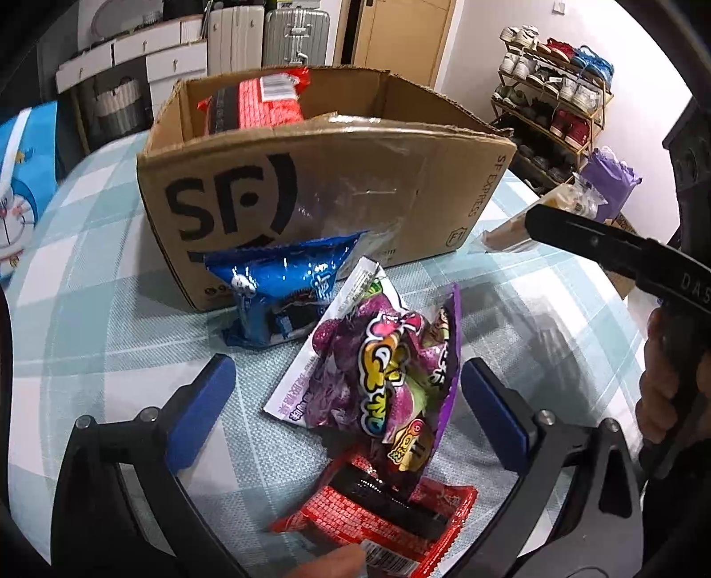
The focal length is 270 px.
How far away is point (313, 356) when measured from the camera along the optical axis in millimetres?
123

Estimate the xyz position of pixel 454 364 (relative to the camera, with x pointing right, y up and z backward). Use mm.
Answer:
(40, -32, -92)

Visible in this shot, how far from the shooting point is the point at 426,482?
0.084 m

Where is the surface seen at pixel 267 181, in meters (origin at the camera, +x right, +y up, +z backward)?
(-0.031, 0.037, -0.098)

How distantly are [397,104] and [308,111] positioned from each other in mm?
81

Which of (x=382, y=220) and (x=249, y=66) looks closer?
(x=382, y=220)

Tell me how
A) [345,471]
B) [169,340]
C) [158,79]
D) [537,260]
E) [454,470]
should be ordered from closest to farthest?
[345,471], [454,470], [169,340], [537,260], [158,79]

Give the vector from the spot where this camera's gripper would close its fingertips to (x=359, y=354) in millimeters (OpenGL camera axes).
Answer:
(5, 7, 34)

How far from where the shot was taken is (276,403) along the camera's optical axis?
115 millimetres

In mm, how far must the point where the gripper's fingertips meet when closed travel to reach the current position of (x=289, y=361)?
31

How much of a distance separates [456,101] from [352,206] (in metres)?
2.427

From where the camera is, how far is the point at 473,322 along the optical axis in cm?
16.6

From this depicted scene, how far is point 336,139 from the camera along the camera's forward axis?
9.5 centimetres

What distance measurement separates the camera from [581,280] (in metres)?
0.218

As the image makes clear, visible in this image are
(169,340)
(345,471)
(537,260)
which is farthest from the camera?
(537,260)

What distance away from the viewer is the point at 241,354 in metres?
0.133

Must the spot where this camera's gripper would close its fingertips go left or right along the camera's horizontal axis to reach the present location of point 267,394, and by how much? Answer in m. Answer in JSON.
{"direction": "left", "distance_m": 0.039}

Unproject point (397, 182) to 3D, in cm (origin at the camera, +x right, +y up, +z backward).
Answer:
(2.5, 4.6, -12.5)

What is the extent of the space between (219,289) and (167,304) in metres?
0.044

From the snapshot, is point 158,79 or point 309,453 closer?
point 309,453

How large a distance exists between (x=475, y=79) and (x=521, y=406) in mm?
2380

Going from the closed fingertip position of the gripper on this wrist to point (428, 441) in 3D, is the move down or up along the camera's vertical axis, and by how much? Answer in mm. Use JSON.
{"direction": "down", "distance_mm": 25}

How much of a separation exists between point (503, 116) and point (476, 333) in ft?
6.028

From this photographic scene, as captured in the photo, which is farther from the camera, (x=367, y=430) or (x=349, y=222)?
(x=349, y=222)

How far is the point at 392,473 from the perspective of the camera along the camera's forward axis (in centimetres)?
8.1

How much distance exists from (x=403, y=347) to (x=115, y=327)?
0.169m

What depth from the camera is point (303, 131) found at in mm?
87
